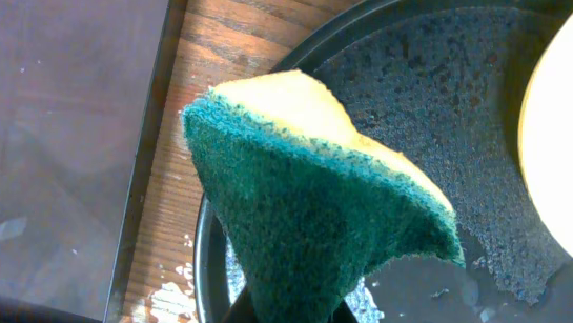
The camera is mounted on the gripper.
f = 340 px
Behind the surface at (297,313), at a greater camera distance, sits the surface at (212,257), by 14.0 centimetres.
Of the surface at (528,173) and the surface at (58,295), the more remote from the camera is the surface at (58,295).
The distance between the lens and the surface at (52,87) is 21.6 centimetres.
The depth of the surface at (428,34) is 20.7 centimetres.
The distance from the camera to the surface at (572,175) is 20.4 centimetres.
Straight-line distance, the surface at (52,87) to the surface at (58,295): 13.8 centimetres.
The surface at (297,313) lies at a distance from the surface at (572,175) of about 22.2 centimetres.
